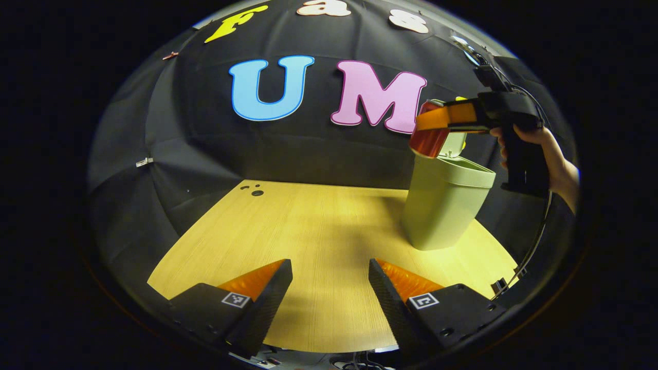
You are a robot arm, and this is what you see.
<question>Let me know the depth of the wooden table at (308,237). No need to be exact. Answer in a sentence.</question>
<answer>From the viewpoint of this photo, the wooden table at (308,237) is 447 mm away.</answer>
<question>Farther one, the black cloth wall at (287,139) or the spot at pixel (407,238)? Answer in a sentence.</question>
<answer>Out of the black cloth wall at (287,139) and the spot at pixel (407,238), the one further from the camera is the black cloth wall at (287,139).</answer>
<question>Does the spot at pixel (267,231) appear closer to the camera than the pale green bin at (445,205) in this picture?</question>
<answer>no</answer>
<question>Distance of the wooden table at (308,237) relative to the black cloth wall at (287,139)? No need to be exact. Answer in a sentence.</question>
<answer>The Euclidean distance from the black cloth wall at (287,139) to the wooden table at (308,237) measures 413 mm.</answer>
<question>Report the depth value at the spot at pixel (303,306). No need to be exact. Answer in a sentence.</question>
<answer>Looking through the camera, the spot at pixel (303,306) is about 244 mm away.</answer>
